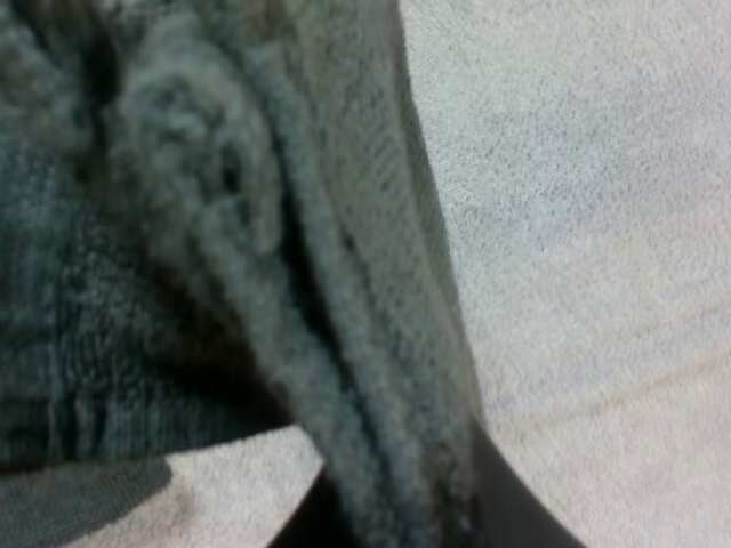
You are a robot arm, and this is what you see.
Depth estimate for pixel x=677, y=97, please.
The distance from the camera to pixel x=677, y=97 comes out to 34.7 cm.
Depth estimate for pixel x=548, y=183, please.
The distance from the camera to pixel x=548, y=183 comes out to 32.5 cm.
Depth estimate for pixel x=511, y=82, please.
The distance from the camera to pixel x=511, y=82 comes out to 30.9 cm.
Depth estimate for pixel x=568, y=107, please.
The distance from the camera to pixel x=568, y=107 comes out to 32.3 cm.
